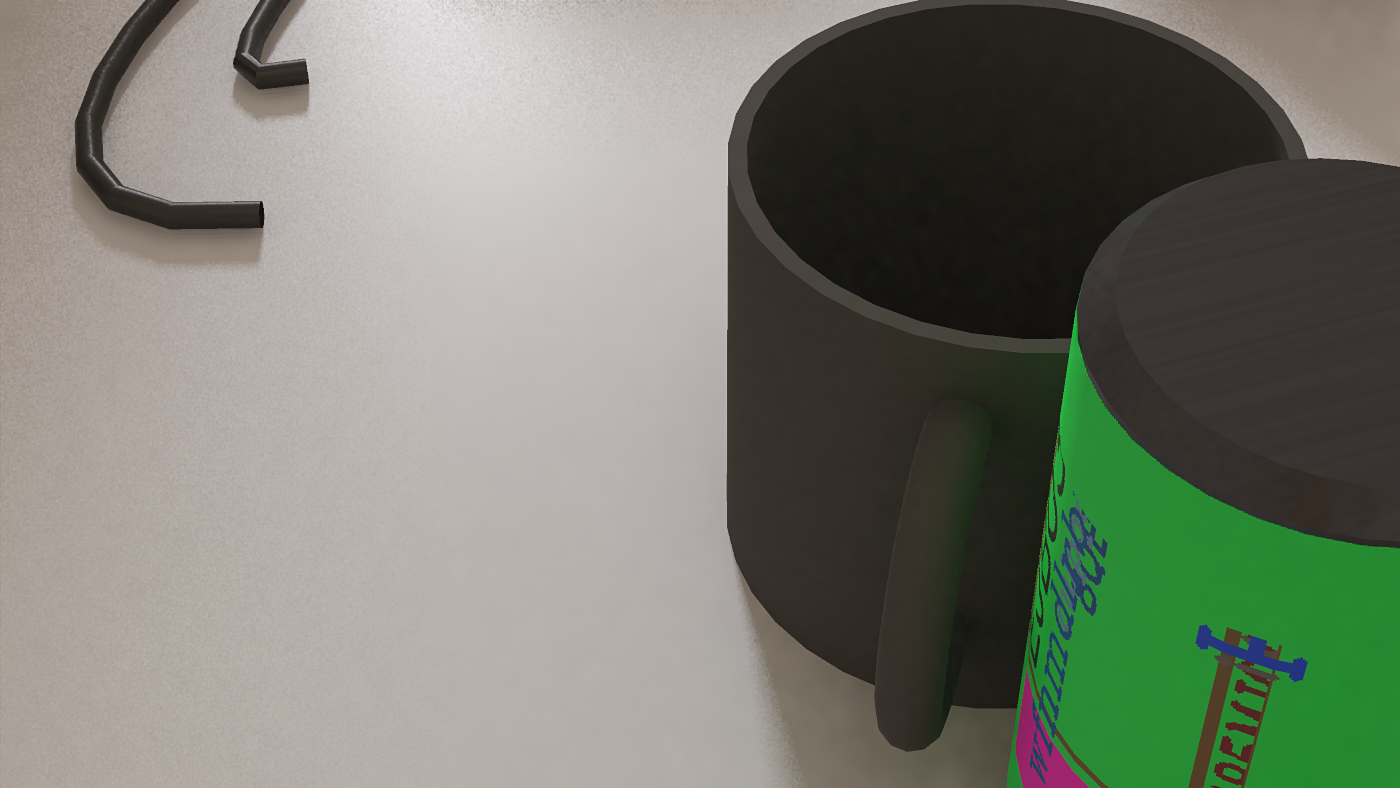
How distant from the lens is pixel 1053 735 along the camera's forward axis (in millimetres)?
298

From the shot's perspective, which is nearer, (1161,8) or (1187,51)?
(1187,51)

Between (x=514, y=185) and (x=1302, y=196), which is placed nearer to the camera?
(x=1302, y=196)

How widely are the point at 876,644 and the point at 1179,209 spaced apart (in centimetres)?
11.8

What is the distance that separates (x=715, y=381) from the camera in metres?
0.430

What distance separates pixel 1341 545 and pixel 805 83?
6.20 inches

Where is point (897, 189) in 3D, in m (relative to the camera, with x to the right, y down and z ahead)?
(0.036, -0.037, 0.405)

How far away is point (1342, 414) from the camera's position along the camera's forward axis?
0.248m

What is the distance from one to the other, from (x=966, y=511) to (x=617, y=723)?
0.086 meters

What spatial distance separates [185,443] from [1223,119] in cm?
19.7

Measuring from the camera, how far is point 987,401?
12.77 inches

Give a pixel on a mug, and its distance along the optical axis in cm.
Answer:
(960, 230), 41.4 cm

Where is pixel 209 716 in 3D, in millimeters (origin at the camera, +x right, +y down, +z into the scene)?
(-82, 54, 372)

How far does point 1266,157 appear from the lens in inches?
14.16

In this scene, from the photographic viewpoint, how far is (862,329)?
325mm

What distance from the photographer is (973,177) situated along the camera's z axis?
1.331 ft

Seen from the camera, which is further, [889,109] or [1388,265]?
[889,109]

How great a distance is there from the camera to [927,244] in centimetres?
41.6
